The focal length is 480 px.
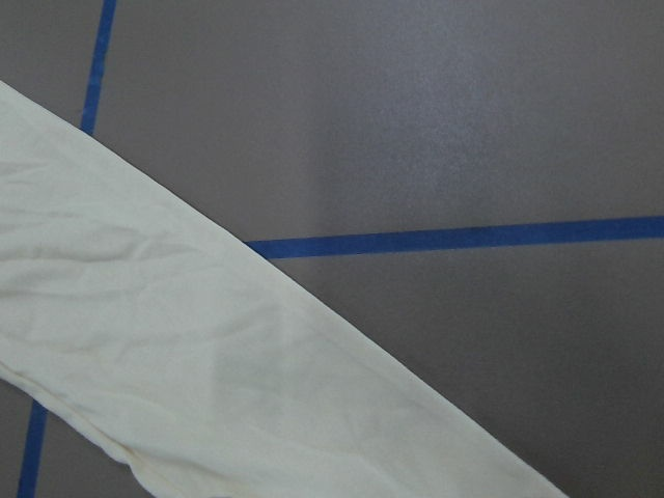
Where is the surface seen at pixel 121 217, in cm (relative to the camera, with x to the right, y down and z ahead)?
(-11.7, -1.7, 26.6)

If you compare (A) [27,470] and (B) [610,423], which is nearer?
(B) [610,423]

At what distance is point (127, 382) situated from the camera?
9.39 inches

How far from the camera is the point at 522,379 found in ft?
0.672

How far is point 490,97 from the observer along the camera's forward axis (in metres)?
0.243

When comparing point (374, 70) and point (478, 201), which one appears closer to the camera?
point (478, 201)

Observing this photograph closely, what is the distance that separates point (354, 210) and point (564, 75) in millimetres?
124

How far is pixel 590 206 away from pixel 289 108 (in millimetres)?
159

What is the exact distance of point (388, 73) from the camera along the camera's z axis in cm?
25.8

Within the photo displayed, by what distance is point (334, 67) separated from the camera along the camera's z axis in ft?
0.872

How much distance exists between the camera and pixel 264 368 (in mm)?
227

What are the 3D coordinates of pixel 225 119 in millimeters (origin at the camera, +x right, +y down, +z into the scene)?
(-61, -72, 271)

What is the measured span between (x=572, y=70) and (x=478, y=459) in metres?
0.189

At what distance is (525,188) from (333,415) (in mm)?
138

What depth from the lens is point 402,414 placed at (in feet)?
0.685

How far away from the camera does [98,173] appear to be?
0.910 feet

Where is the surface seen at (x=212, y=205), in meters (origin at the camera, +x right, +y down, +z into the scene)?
(-0.065, -0.022, 0.257)

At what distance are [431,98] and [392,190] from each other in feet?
0.178

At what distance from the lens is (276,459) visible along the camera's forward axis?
21.5cm

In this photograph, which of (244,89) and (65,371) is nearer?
(65,371)

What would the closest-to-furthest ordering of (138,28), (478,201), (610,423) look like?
(610,423)
(478,201)
(138,28)

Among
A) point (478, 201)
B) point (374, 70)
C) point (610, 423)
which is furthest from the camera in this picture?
point (374, 70)
